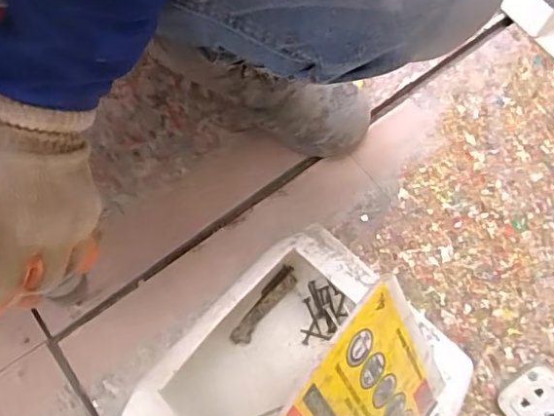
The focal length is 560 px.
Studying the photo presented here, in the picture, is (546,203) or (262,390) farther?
(546,203)

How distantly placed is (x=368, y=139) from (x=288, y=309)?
8.40 inches

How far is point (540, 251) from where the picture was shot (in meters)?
0.589

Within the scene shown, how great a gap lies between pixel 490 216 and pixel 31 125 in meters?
0.469

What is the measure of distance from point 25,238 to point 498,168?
49.8cm

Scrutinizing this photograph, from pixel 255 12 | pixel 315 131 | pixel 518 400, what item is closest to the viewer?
pixel 255 12

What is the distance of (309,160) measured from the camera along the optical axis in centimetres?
62.1

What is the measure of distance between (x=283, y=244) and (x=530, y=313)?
271 mm

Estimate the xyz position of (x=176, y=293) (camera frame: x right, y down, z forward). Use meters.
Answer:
(-0.101, 0.086, 0.561)

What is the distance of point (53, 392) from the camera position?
1.713ft

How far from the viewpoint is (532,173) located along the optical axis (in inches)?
24.28

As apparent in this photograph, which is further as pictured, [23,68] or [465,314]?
[465,314]

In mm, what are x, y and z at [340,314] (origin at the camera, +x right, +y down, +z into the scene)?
(62, 104, 549)

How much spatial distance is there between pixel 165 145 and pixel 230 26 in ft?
1.054

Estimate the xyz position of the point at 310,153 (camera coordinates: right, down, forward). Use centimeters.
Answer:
(3.6, -6.0, 60.6)

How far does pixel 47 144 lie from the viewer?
32.7 centimetres

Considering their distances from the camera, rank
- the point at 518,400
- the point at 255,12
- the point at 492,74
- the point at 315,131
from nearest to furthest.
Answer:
the point at 255,12 < the point at 518,400 < the point at 315,131 < the point at 492,74

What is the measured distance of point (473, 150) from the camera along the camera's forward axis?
0.625 metres

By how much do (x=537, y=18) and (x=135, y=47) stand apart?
1.754ft

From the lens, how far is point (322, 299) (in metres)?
0.557

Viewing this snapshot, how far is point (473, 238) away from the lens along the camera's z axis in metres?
0.591

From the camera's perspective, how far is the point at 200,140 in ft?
2.036
